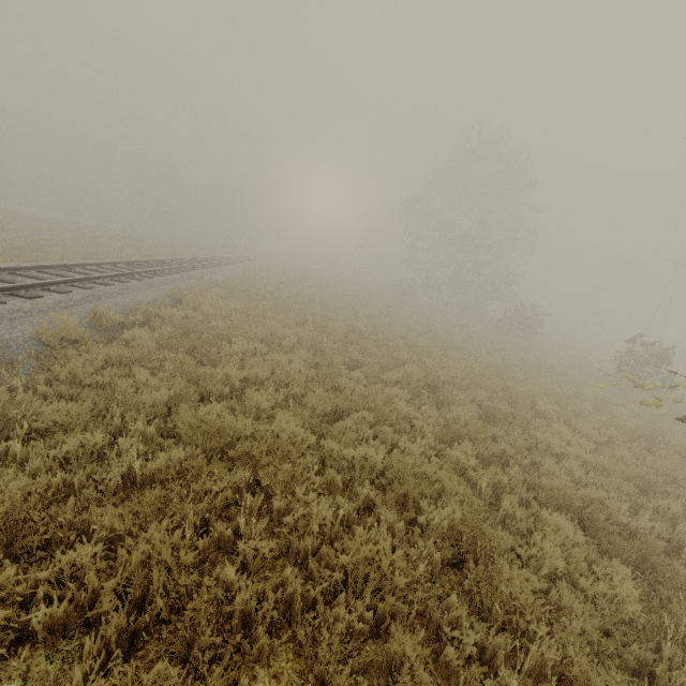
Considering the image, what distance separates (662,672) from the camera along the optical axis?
3.07m

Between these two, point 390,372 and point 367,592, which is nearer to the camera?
point 367,592

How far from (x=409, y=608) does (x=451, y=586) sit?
2.34ft

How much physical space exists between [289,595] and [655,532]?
5.87m

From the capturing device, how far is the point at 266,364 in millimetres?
7656

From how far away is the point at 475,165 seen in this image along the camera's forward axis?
34.4 meters

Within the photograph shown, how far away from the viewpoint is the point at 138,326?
9.48 m

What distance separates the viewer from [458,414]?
26.1 feet

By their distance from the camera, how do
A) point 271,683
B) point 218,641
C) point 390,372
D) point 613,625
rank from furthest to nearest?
point 390,372 > point 613,625 > point 271,683 > point 218,641

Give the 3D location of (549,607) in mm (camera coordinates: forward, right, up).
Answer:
(3592, 2161, -2767)

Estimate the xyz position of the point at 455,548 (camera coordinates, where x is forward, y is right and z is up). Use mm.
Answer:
(4211, 1375, -2520)

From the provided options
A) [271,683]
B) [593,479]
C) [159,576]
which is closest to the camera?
[271,683]

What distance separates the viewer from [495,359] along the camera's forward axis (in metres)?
16.1

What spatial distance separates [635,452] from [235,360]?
1015cm

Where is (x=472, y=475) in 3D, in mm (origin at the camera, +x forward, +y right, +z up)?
(5828, 2195, -2249)

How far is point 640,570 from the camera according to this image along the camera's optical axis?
14.4 ft

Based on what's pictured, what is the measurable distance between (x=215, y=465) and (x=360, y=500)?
1.90 m

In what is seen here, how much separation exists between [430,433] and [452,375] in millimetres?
4981

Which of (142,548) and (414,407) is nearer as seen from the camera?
(142,548)

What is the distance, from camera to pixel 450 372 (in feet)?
36.7

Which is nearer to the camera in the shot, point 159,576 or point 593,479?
point 159,576

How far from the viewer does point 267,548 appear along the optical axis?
11.0 feet
